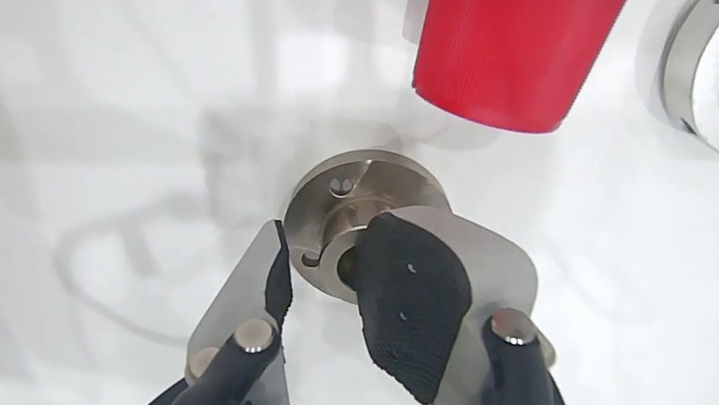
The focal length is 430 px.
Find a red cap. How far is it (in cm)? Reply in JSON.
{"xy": [515, 36], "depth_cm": 7.1}
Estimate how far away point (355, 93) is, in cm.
12.8
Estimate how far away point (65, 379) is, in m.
0.207
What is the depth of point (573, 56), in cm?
7.4
